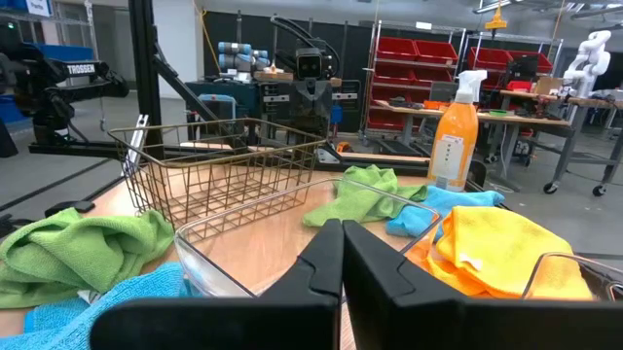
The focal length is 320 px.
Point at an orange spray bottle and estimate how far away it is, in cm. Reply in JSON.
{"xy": [458, 127], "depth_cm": 59.9}
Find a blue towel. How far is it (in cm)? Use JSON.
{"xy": [410, 224], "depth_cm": 49.2}
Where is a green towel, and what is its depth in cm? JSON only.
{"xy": [70, 253], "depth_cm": 28.5}
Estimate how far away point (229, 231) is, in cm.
46.0
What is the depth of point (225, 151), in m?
0.764
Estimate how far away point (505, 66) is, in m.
4.111
